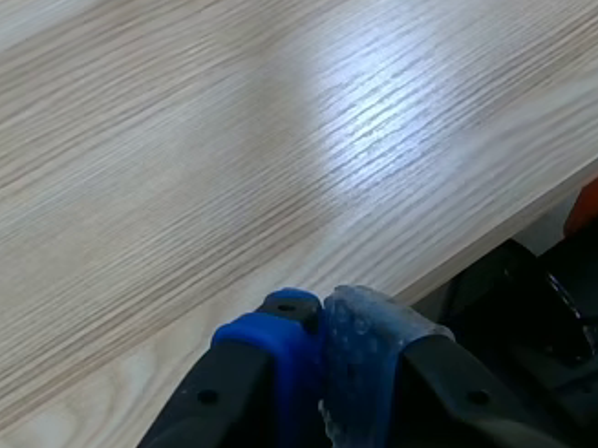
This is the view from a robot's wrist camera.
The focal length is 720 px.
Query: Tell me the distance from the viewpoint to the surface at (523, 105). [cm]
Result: The depth is 28.1 centimetres.
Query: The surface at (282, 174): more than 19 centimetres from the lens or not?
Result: Yes
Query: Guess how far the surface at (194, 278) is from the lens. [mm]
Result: I'd say 251 millimetres.
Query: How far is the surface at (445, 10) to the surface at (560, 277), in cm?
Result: Looks like 24.2 centimetres.
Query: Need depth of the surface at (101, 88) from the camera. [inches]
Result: Depth: 12.0 inches.
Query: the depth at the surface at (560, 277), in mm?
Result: The camera is 486 millimetres from the surface at (560, 277).
